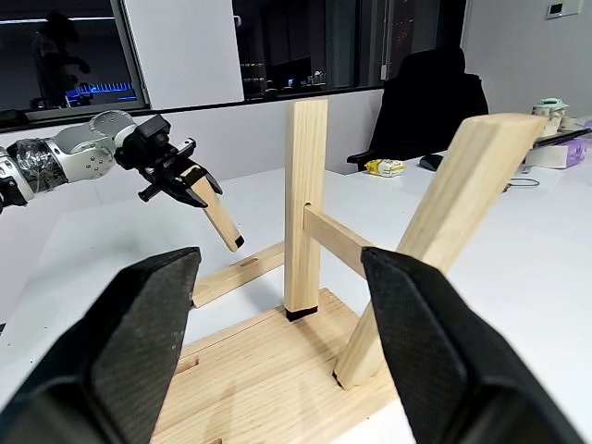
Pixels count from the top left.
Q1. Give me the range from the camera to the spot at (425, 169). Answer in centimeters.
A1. It's about 84.3 cm away.

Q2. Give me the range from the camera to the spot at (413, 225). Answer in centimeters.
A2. It's about 15.9 cm away.

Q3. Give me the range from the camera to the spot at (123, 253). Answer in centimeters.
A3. It's about 52.2 cm away.

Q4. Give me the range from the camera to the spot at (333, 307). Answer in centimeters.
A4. It's about 31.5 cm away.

